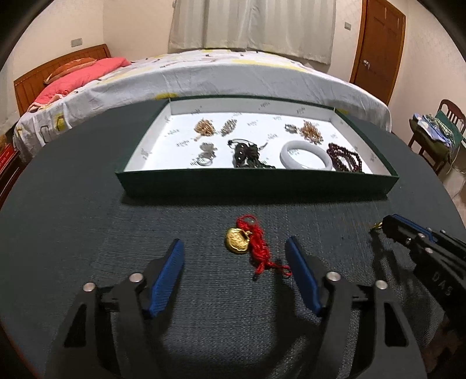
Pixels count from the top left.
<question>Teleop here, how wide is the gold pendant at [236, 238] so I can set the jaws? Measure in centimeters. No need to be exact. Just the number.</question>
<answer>2</answer>
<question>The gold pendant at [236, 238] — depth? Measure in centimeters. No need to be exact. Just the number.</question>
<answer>13</answer>
